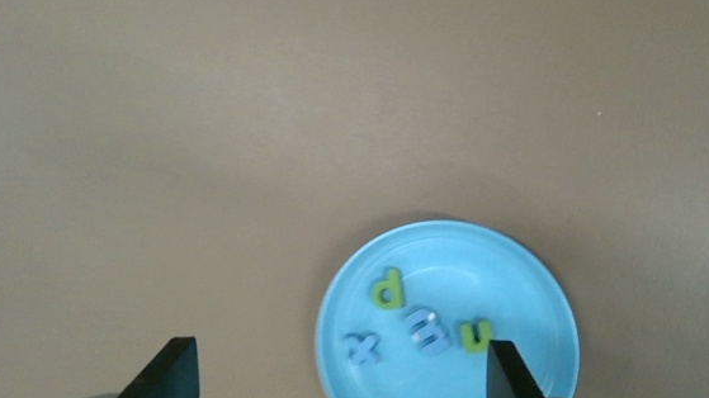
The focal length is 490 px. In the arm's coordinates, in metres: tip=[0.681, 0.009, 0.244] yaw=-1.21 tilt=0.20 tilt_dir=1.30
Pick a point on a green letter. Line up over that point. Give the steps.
Green letter: pixel (387, 290)
Spot straight below the gripper: (410, 266)
Offset right in the image ≈ -0.019 m
Offset up in the image ≈ -0.020 m
Image right, in the arm's axes = (cos(yaw), sin(yaw)) = (cos(-1.21), sin(-1.21)) = (0.353, -0.936)
Image up, in the arm's axes = (-sin(yaw), cos(yaw)) = (0.936, 0.353)
Move = offset right * image right + offset up * image up = -0.019 * (0.353, -0.936) + (-0.020) * (0.936, 0.353) = (-0.025, 0.011) m
Goal = tip + move = (0.681, 0.009) + (-0.025, 0.011) = (0.656, 0.020) m
Length of the move = sqrt((-0.025)^2 + 0.011^2) = 0.027 m
Already lined up (within 0.02 m)? 0.027 >= 0.02, so no
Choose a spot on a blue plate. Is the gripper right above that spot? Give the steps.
Blue plate: pixel (412, 312)
Spot straight below the gripper: (410, 266)
Offset right in the image ≈ 0.001 m
Offset up in the image ≈ -0.038 m
Image right, in the arm's axes = (cos(yaw), sin(yaw)) = (cos(-1.21), sin(-1.21)) = (0.353, -0.936)
Image up, in the arm's axes = (-sin(yaw), cos(yaw)) = (0.936, 0.353)
Move = offset right * image right + offset up * image up = 0.001 * (0.353, -0.936) + (-0.038) * (0.936, 0.353) = (-0.035, -0.014) m
Goal = tip + move = (0.681, 0.009) + (-0.035, -0.014) = (0.646, -0.005) m
Length of the move = sqrt((-0.035)^2 + (-0.014)^2) = 0.038 m
Lined up (within 0.02 m)? 0.038 >= 0.02, so no
